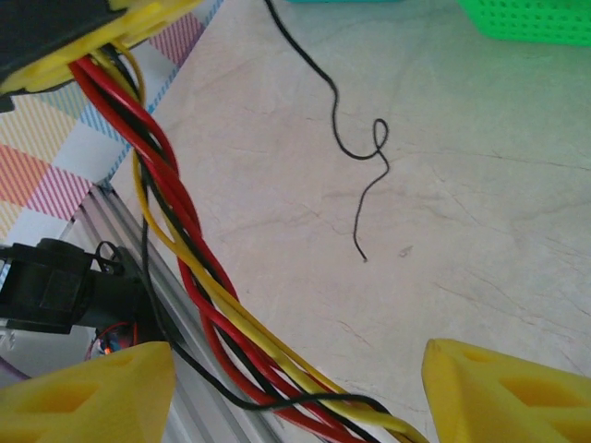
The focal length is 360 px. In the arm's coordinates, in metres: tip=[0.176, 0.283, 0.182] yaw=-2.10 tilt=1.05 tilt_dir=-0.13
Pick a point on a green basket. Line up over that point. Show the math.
Green basket: pixel (528, 20)
Spot straight below the gripper: (454, 384)
Error right in the image ≈ 0.096 m
Error up in the image ≈ 0.206 m
Image right, in the arm's axes = (cos(yaw), sin(yaw)) = (cos(-2.10), sin(-2.10)) = (-0.505, -0.863)
Image up, in the arm's axes = (-sin(yaw), cos(yaw)) = (0.863, -0.505)
Move = error right × image right + error up × image up = 0.096 × (-0.505, -0.863) + 0.206 × (0.863, -0.505) = (0.129, -0.187) m
Target = tip + move = (0.176, 0.283) + (0.129, -0.187) = (0.305, 0.096) m
Length of the move = √(0.129² + (-0.187)²) = 0.227 m
Lined up to begin with (within 0.02 m)? 0.227 ≥ 0.02, so no
